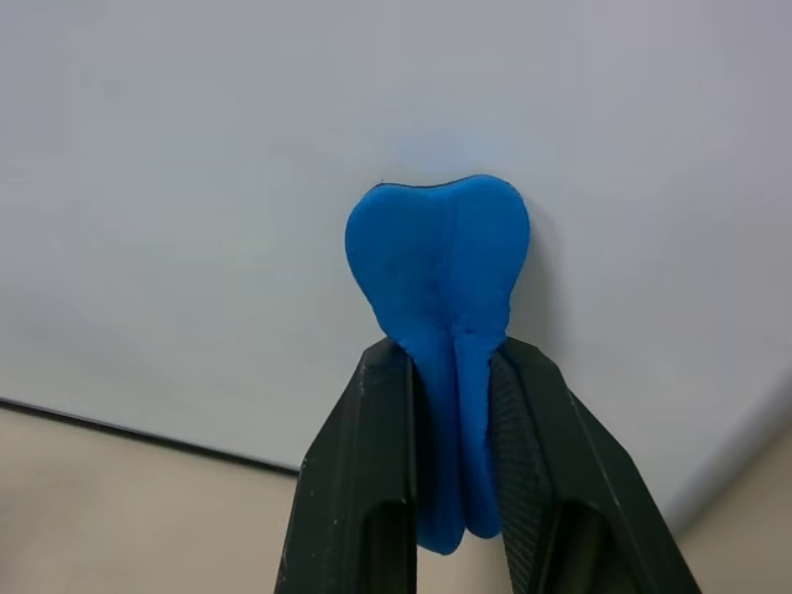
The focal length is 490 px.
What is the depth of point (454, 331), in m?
0.09
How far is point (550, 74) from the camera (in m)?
0.08
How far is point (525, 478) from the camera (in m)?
0.07
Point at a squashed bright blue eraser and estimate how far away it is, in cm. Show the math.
Location: (441, 266)
Edges: (433, 186), (463, 530)
Size in the image = sqrt((463 - 433)^2 + (530 - 186)^2) = 345 px
True size: about 6.3 cm
Depth = focal length * true size / size in the image = 490 * 6.3 / 345 = 8.9 cm
